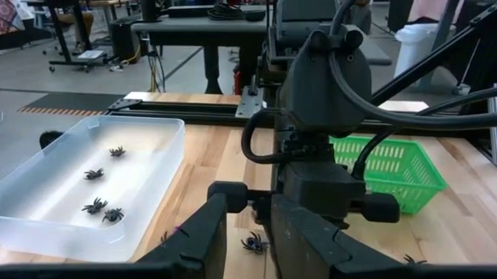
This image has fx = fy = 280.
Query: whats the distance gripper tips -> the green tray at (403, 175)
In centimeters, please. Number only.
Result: 40.8
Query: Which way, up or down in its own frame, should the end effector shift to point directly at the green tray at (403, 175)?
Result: down
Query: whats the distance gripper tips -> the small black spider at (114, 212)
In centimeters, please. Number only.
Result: 31.7
